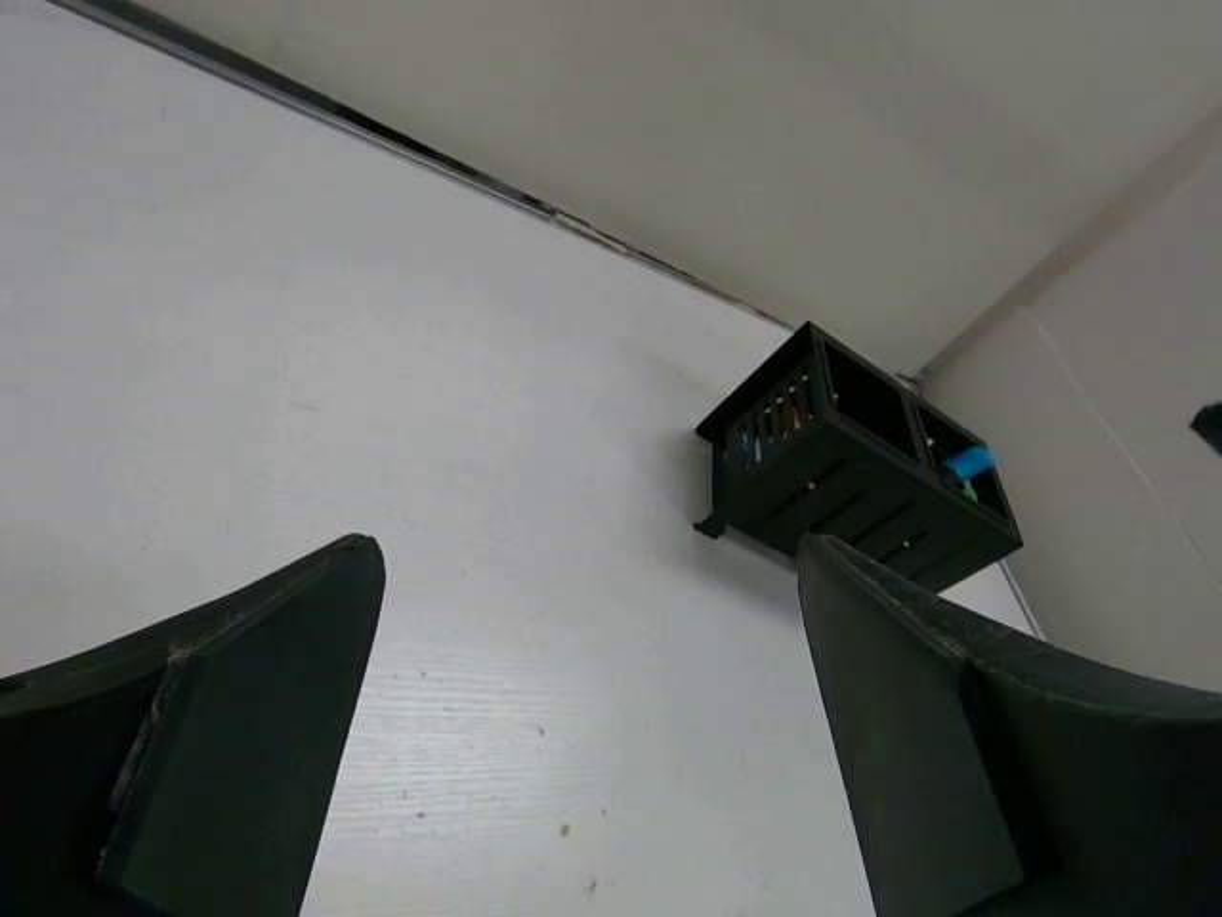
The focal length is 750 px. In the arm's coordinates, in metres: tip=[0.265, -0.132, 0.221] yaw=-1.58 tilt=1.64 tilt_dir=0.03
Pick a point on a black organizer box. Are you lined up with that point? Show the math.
Black organizer box: at (825, 447)
Spot straight below the gripper: (293, 841)
Offset right in the image ≈ 0.228 m
Offset up in the image ≈ 0.238 m
Image right, in the arm's axes = (cos(yaw), sin(yaw)) = (cos(-1.58), sin(-1.58)) = (-0.009, -1.000)
Image up, in the arm's axes = (-sin(yaw), cos(yaw)) = (1.000, -0.009)
Move = offset right · image right + offset up · image up = 0.228 · (-0.009, -1.000) + 0.238 · (1.000, -0.009) = (0.236, -0.230) m
Goal = tip + move = (0.265, -0.132) + (0.236, -0.230) = (0.501, -0.362) m
Distance to move = √(0.236² + (-0.230)²) = 0.330 m
Lined up (within 0.02 m)? 0.330 ≥ 0.02, so no
